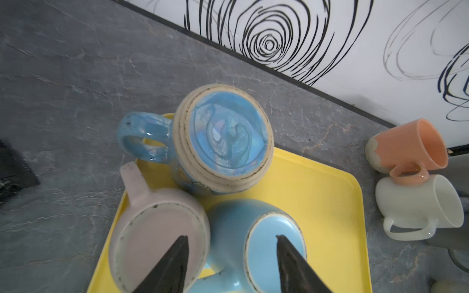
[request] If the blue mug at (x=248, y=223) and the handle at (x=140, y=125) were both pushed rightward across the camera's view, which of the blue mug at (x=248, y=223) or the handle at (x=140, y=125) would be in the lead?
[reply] the blue mug
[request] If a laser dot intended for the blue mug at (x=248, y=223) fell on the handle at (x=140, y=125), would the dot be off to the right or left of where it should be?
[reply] left
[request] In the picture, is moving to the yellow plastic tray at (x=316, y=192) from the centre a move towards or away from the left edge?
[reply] away from
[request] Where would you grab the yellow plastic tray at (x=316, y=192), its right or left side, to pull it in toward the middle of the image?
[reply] left
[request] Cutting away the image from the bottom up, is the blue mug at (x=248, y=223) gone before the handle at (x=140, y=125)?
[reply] yes
